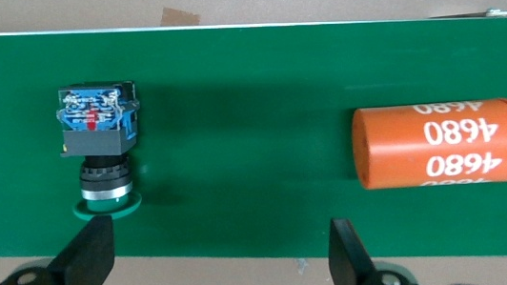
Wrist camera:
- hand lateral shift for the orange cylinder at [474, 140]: Right: 126 mm.
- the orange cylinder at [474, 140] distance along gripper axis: 26 mm.
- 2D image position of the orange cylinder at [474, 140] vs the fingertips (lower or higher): Higher.
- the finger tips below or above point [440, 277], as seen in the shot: Above.
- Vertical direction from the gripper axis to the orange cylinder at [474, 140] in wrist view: Up.
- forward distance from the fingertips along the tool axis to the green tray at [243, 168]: 65 mm.
